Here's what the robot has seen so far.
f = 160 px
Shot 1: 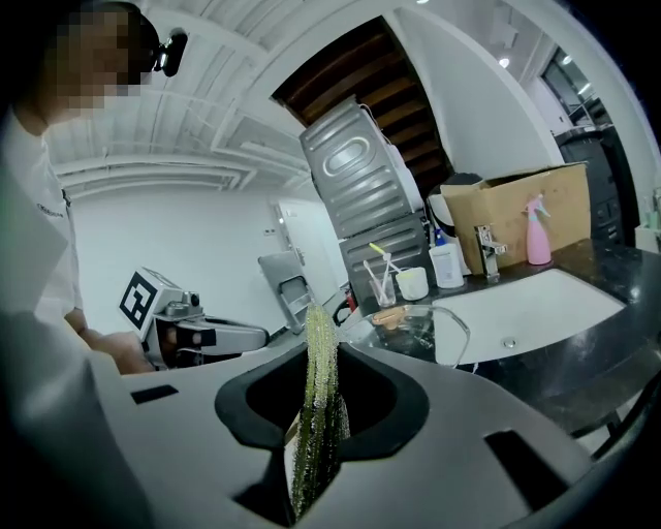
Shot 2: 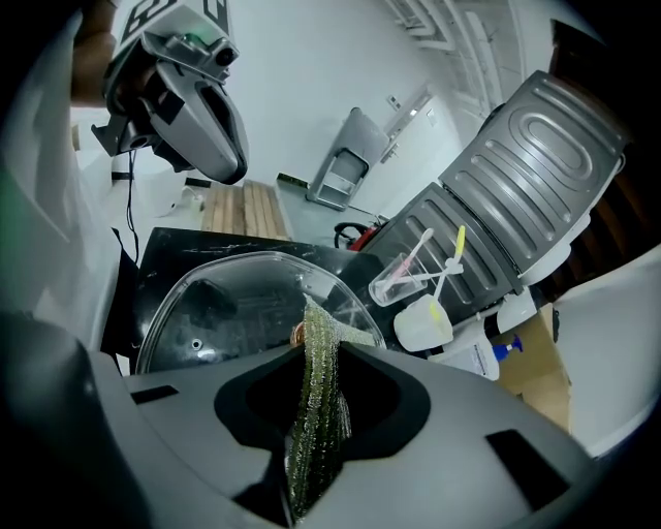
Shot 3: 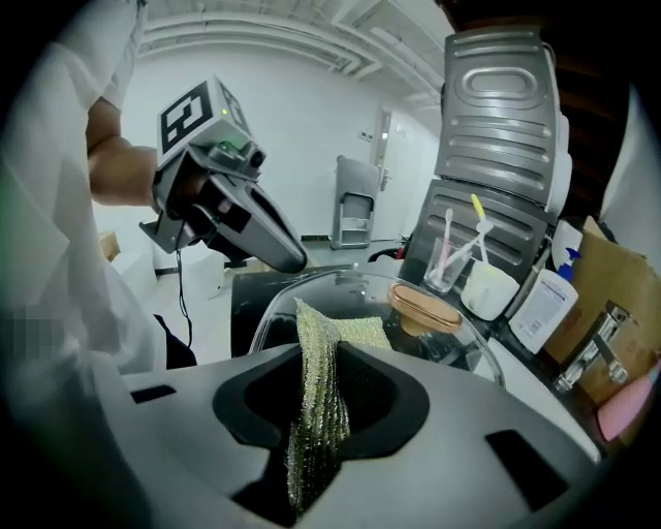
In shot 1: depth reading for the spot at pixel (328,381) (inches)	3.1
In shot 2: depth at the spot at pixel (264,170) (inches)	58.7
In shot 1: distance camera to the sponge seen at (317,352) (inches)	3.6
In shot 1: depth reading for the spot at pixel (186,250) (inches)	52.4
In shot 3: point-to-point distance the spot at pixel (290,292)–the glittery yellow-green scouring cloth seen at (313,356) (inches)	5.3
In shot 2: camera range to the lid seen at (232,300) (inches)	6.3
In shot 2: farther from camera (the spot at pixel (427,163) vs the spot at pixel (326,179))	spot at pixel (427,163)
